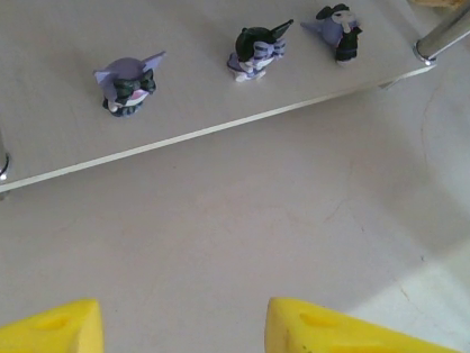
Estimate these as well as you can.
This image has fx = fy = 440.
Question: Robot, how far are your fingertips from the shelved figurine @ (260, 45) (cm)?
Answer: About 29.6 centimetres.

